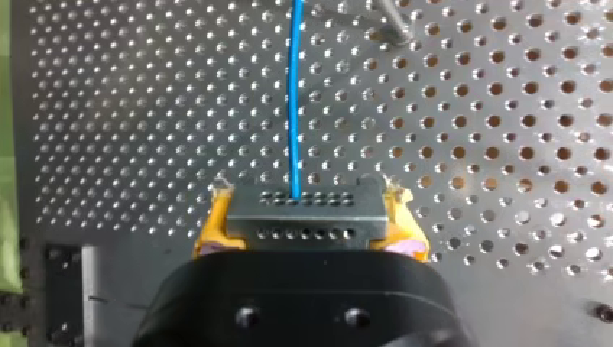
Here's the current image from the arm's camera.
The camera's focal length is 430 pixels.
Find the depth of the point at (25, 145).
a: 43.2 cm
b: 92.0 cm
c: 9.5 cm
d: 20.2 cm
a
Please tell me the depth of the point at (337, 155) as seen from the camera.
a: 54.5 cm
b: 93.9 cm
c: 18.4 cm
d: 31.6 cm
d
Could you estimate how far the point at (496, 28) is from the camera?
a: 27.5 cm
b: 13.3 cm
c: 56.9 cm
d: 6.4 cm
a
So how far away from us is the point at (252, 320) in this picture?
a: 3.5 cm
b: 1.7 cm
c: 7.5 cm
c
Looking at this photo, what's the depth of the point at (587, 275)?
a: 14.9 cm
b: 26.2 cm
b
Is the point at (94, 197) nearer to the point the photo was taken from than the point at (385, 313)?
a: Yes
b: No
b
